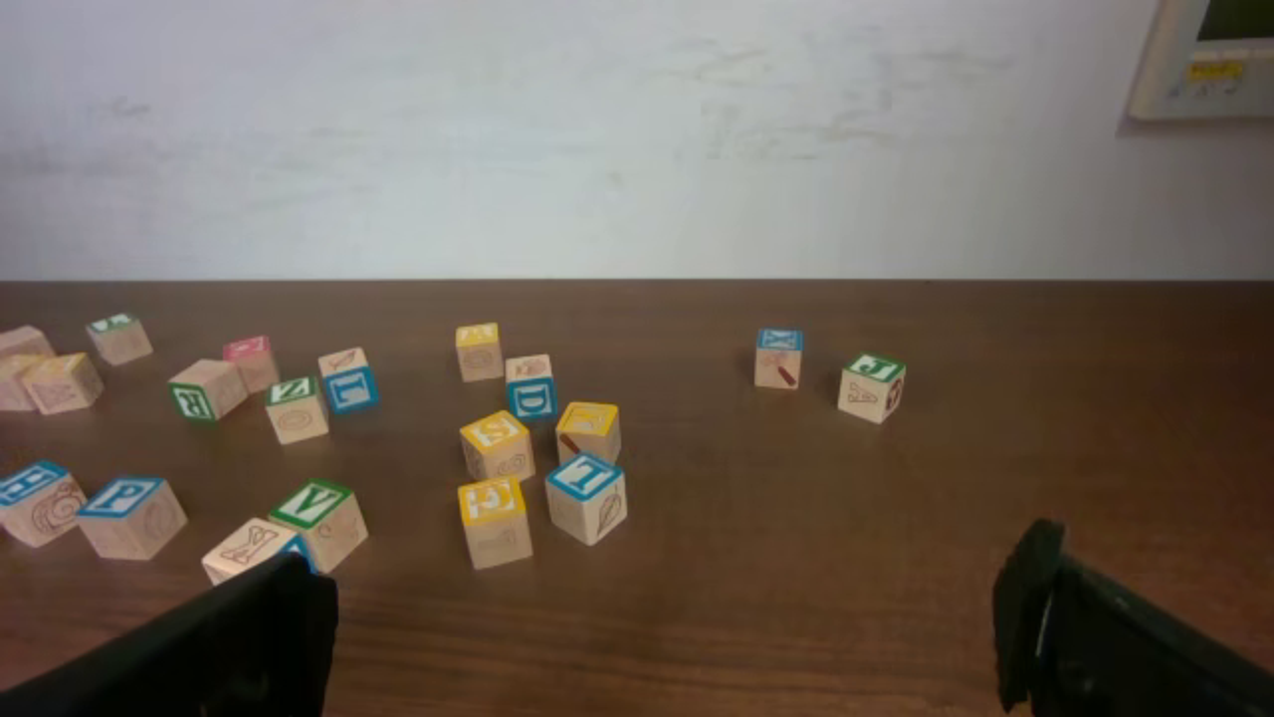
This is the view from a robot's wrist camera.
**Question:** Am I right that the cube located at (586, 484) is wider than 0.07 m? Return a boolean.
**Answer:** false

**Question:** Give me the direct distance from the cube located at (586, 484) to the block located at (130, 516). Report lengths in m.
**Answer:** 0.231 m

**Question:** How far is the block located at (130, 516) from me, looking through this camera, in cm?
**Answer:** 32.2 cm

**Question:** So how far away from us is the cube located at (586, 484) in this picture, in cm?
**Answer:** 32.5 cm

